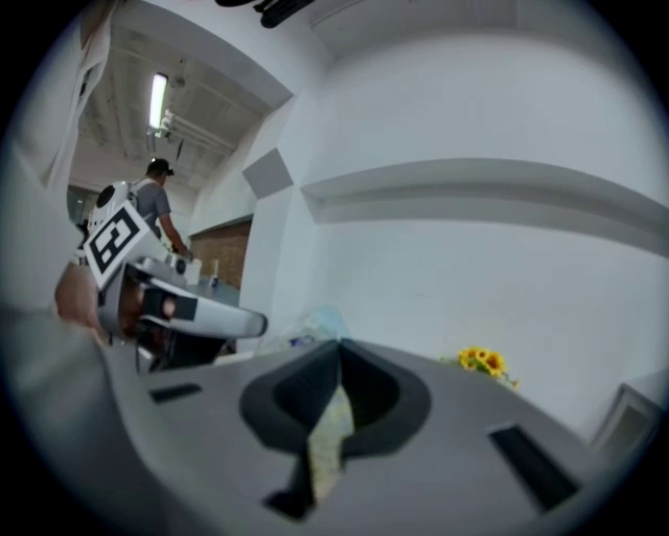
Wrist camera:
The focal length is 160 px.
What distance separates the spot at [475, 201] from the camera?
Looks like 44.2 centimetres.

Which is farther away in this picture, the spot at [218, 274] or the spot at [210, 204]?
The spot at [210, 204] is more distant.

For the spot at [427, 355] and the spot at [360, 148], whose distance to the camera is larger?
Farther: the spot at [360, 148]

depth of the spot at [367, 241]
It's about 66.9 centimetres away.

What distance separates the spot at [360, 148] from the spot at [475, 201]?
Just about 49.2 centimetres.

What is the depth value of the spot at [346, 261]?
About 71.6 centimetres from the camera.

